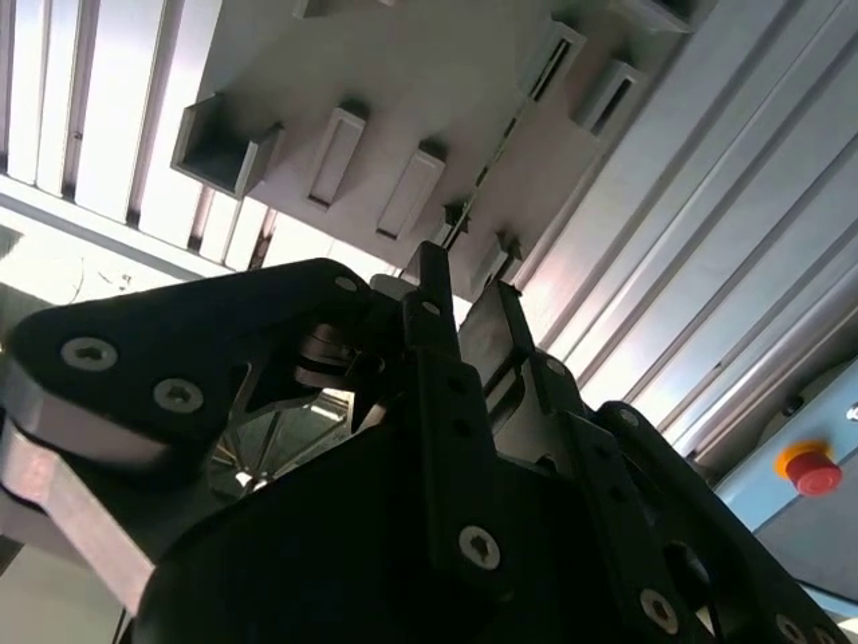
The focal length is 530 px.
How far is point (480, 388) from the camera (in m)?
0.097
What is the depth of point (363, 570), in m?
0.064
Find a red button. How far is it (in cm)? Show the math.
Pixel: (811, 470)
Edge pixels: (796, 486), (831, 461)
Span in the image = √((831 - 796)² + (486 - 461)²) = 43 px
Real span ≈ 2.7 cm
Distance = focal length · real span / span in the image = 530 · 2.7 / 43 = 33.3 cm
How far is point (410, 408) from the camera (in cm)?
8.9
